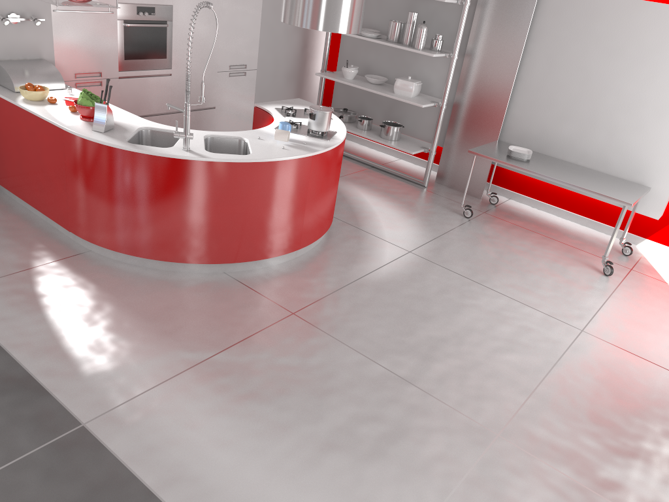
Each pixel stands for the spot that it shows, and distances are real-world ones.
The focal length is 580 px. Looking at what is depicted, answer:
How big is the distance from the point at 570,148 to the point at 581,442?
347 cm

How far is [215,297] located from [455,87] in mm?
3847

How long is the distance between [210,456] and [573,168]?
4.42 metres

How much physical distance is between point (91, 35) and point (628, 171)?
5051mm

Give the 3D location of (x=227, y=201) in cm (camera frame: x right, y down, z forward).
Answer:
(-73, -34, 393)

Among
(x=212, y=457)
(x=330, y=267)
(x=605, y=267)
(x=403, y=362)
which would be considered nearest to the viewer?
(x=212, y=457)

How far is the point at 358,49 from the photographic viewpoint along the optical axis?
6.97 m

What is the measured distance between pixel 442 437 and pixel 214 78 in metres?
4.71

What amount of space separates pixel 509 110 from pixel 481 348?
316 cm

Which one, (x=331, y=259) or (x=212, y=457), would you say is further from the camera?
(x=331, y=259)

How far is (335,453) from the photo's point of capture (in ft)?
9.34

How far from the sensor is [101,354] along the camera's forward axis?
10.6 ft

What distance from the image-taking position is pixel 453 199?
6.31m

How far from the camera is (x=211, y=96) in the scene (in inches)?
250

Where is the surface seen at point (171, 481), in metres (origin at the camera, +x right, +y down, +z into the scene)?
(-0.72, 1.02, 2.56)

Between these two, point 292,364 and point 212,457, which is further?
point 292,364

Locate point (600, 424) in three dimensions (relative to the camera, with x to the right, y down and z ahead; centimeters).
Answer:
(153, 100, 333)

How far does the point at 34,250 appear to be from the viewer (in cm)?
412

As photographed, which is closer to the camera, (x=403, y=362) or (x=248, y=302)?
(x=403, y=362)

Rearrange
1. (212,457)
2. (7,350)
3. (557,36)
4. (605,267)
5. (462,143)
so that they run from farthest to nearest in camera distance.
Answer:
(462,143)
(557,36)
(605,267)
(7,350)
(212,457)

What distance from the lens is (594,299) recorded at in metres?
4.71

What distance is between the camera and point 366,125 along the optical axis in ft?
22.1

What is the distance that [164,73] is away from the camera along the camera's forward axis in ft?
18.9
